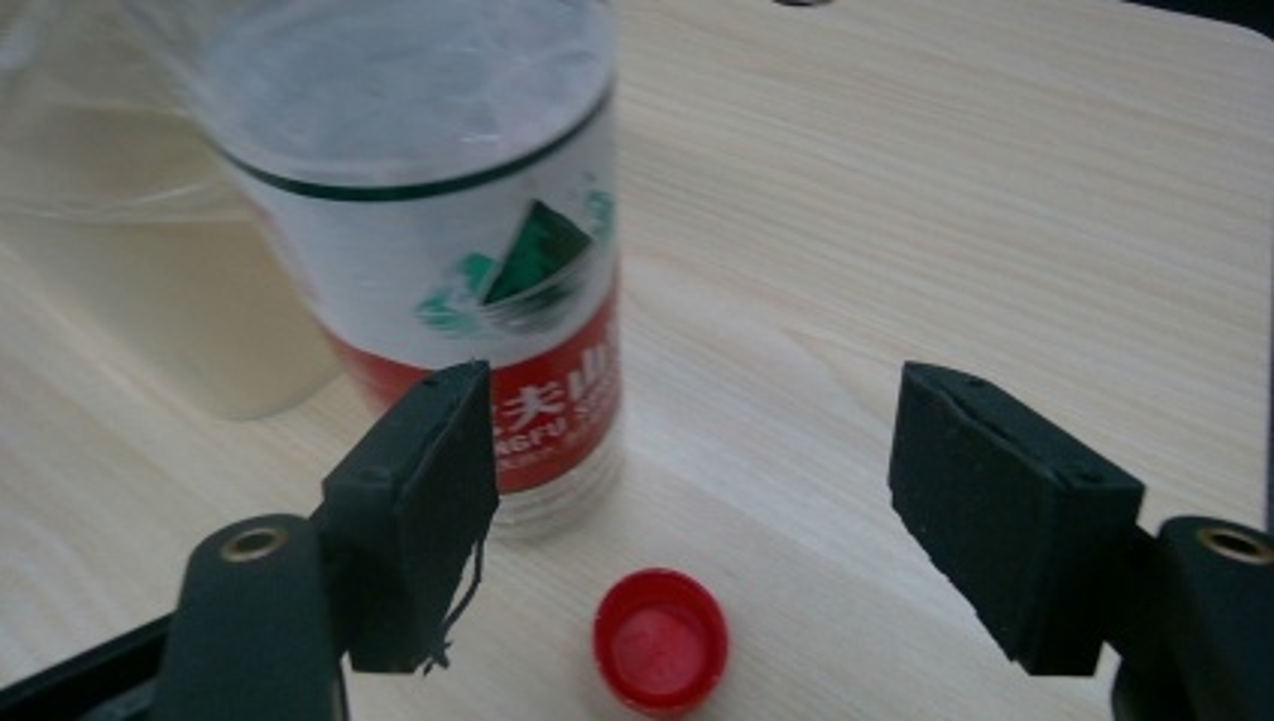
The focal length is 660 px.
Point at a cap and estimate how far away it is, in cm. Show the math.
Position in the image: (656, 638)
Opposite edges: (593, 642), (728, 642)
Size in the image = 728 - 593 = 135 px
True size ≈ 3.2 cm
Distance from the camera = focal length × true size / size in the image = 660 × 3.2 / 135 = 15.6 cm
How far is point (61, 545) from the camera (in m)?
0.183
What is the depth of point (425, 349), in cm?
10.5
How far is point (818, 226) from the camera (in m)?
0.262
